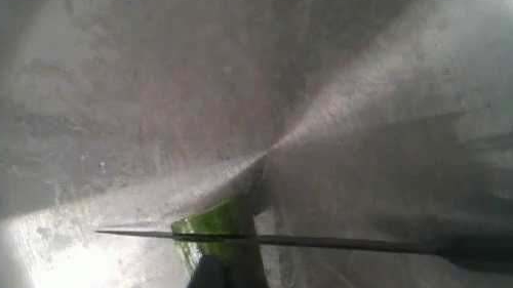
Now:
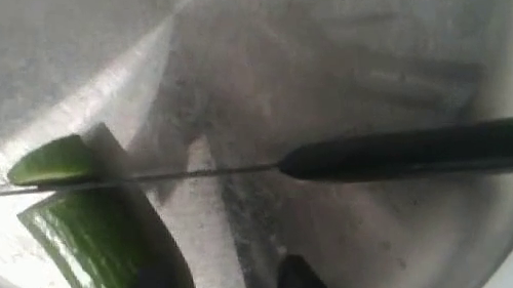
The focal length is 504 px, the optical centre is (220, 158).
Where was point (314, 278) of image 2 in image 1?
on the gripper
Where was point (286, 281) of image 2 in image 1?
on the gripper
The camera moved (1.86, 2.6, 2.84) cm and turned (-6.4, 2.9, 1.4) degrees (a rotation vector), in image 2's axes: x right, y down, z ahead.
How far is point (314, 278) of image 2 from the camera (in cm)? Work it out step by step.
In image 1: it moves with the camera, so can't triangulate
Depth ~ 10.3 cm
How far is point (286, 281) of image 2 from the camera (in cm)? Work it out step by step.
In image 1: it moves with the camera, so can't triangulate
Depth ~ 10.3 cm
